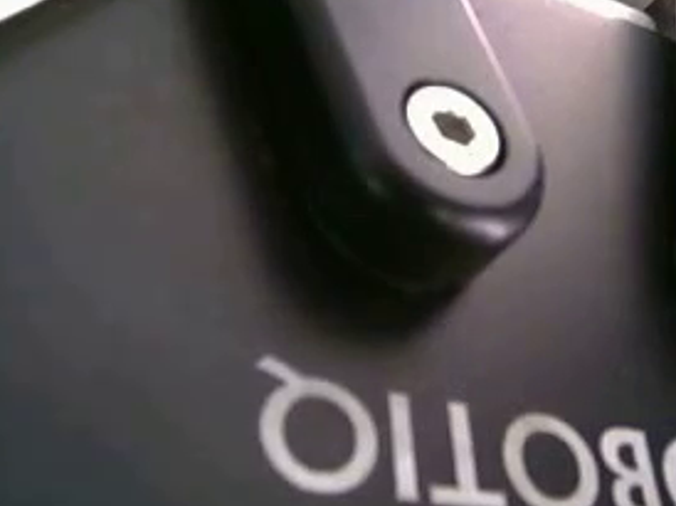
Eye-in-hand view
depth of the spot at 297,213 0.074 m
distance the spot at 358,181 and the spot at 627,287 0.029 m
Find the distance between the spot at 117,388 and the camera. 0.062 m
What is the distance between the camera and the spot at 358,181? 0.069 m
